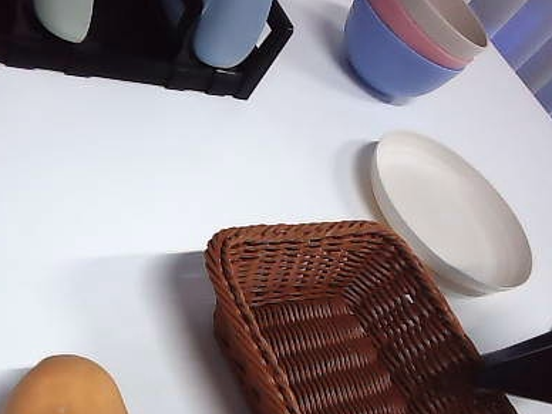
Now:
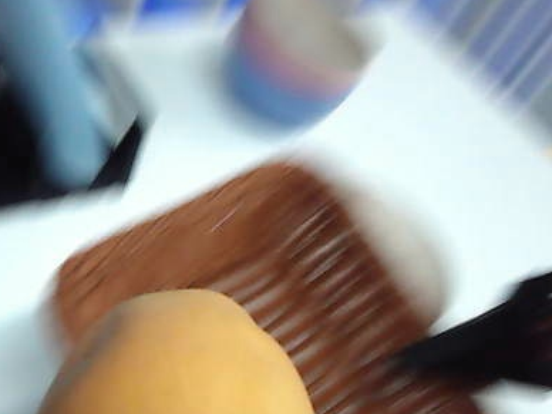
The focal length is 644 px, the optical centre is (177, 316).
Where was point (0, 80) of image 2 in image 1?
out of view
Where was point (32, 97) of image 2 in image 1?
out of view
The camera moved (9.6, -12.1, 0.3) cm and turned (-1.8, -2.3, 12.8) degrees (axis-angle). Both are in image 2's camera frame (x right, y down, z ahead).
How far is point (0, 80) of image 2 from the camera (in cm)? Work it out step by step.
Match in image 1: out of view, so can't triangulate
Depth by eye ~ 52.7 cm
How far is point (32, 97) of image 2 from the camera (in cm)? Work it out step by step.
Match in image 1: out of view, so can't triangulate
Depth by eye ~ 47.5 cm
